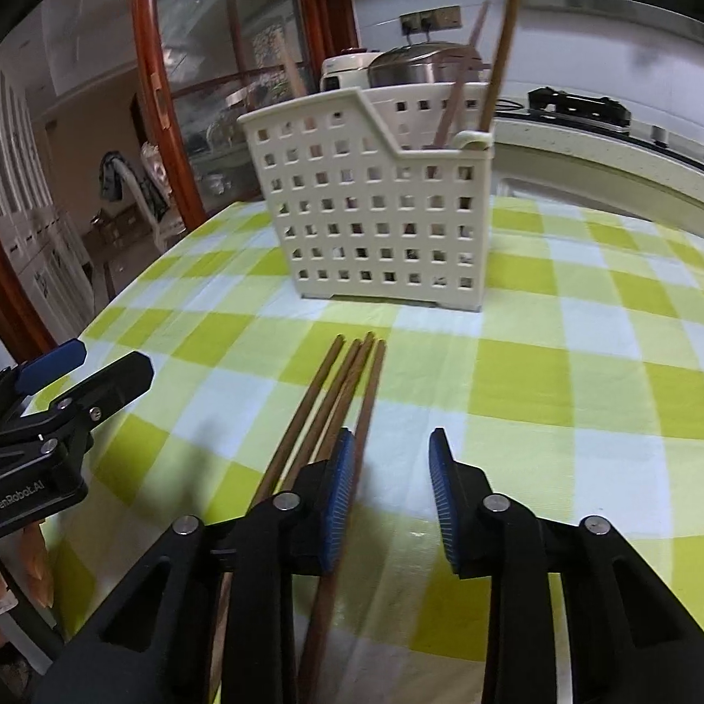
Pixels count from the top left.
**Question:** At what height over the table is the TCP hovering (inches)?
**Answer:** 1.0 in

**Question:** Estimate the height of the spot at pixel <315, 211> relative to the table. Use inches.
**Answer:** 2.9 in

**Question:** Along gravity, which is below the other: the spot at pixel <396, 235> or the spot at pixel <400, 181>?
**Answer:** the spot at pixel <396, 235>

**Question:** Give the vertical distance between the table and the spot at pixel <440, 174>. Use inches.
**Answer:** 3.7 in

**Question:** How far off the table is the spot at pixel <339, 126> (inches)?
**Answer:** 5.0 in

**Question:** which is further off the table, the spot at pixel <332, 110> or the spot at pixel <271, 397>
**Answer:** the spot at pixel <332, 110>

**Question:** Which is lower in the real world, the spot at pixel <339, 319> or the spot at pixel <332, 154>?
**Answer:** the spot at pixel <339, 319>

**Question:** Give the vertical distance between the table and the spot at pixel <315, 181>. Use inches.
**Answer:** 3.7 in

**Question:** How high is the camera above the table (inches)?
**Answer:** 5.6 in

